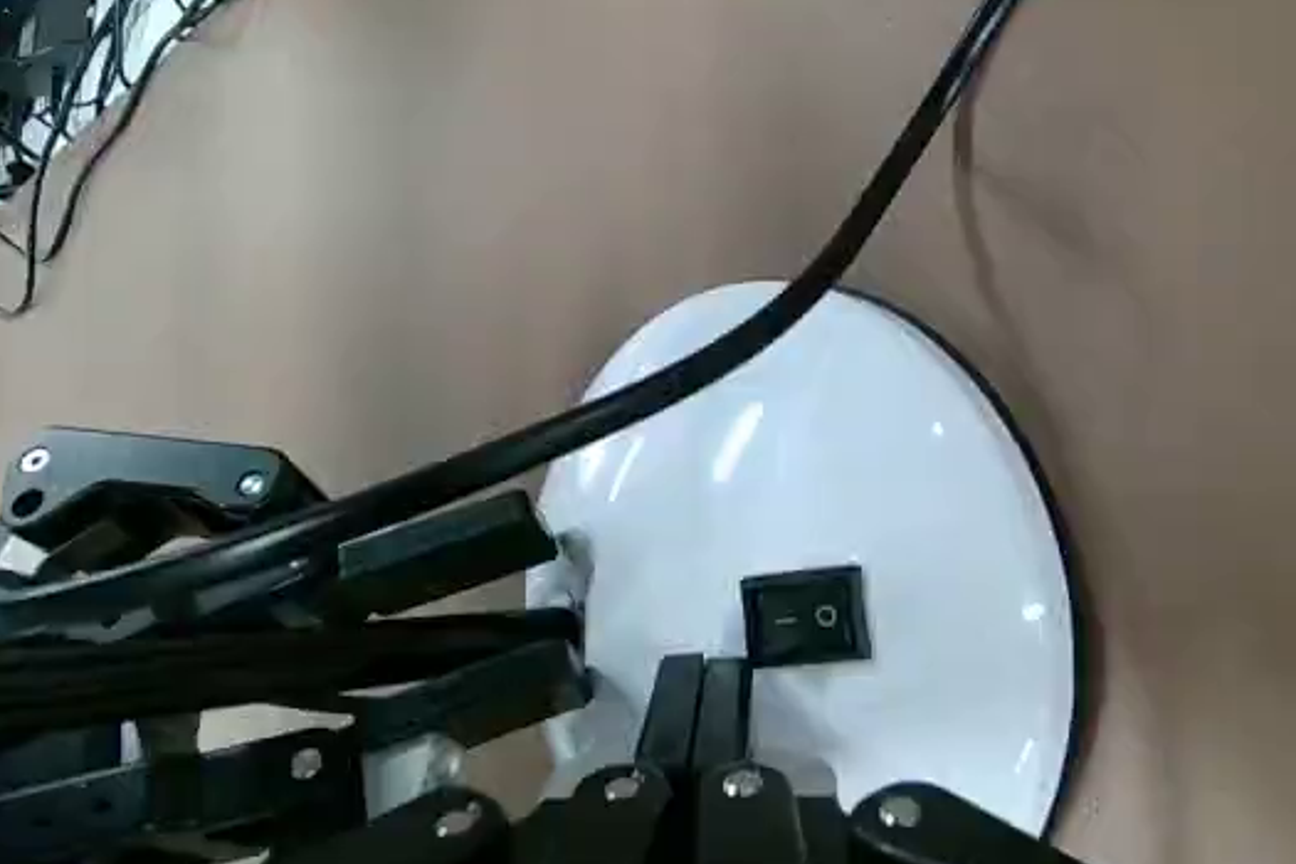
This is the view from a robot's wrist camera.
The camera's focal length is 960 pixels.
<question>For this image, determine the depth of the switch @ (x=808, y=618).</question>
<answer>17.6 centimetres from the camera.</answer>
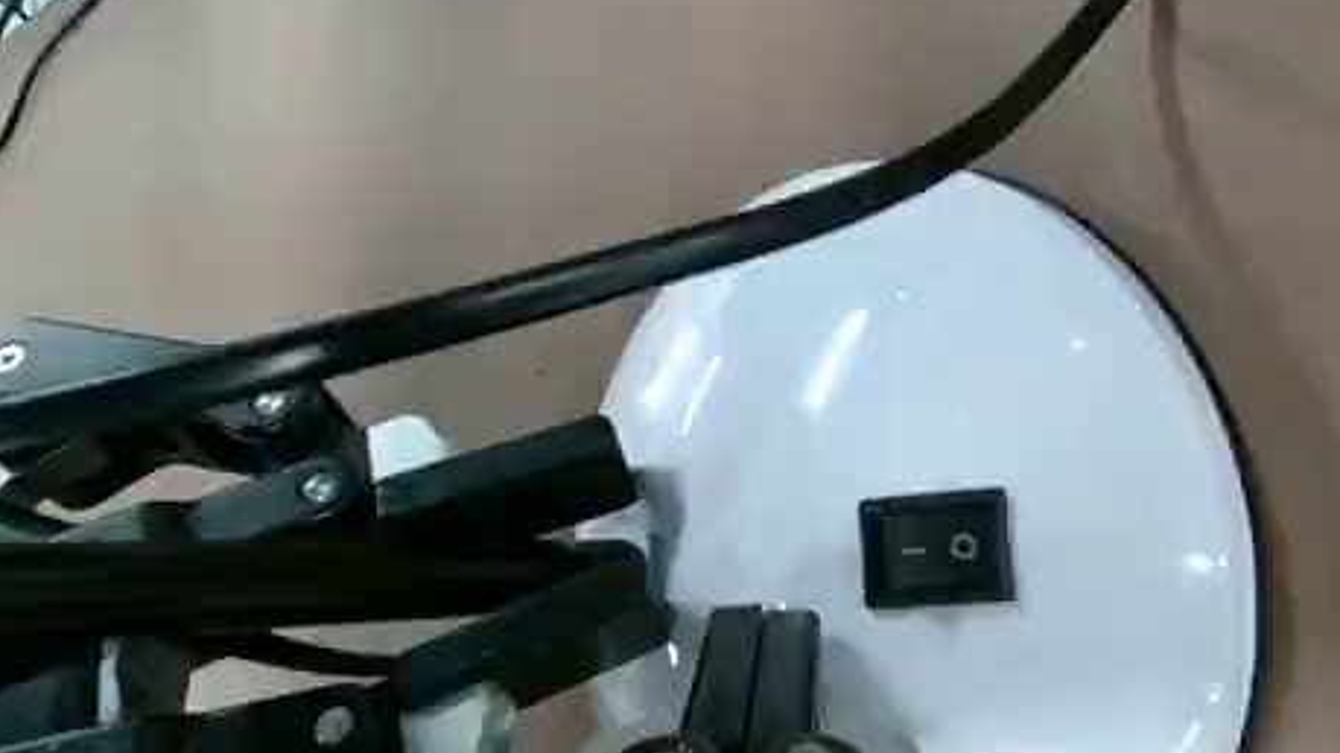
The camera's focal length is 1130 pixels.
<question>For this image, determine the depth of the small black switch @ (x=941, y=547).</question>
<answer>17.2 centimetres from the camera.</answer>
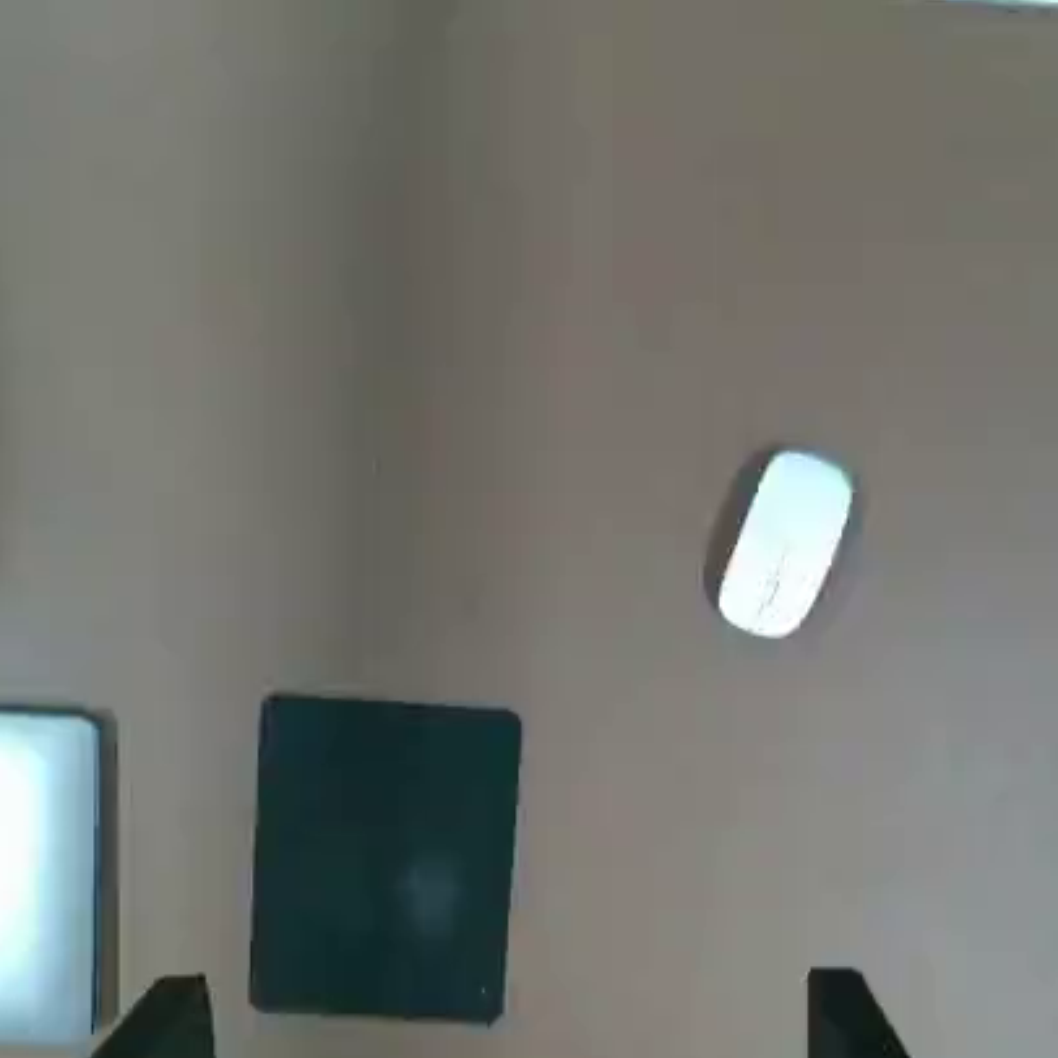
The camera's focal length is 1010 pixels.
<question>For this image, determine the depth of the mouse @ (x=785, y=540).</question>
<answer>60.6 centimetres from the camera.</answer>
